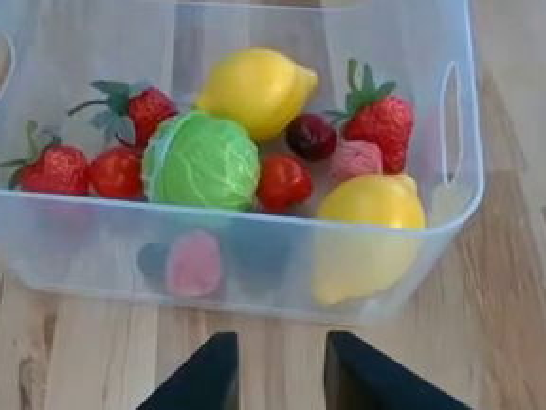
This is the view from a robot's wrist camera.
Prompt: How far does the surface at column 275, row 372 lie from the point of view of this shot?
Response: 245 mm

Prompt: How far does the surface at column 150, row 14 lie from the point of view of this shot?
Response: 313 mm

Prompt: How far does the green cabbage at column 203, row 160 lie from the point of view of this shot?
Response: 255 mm

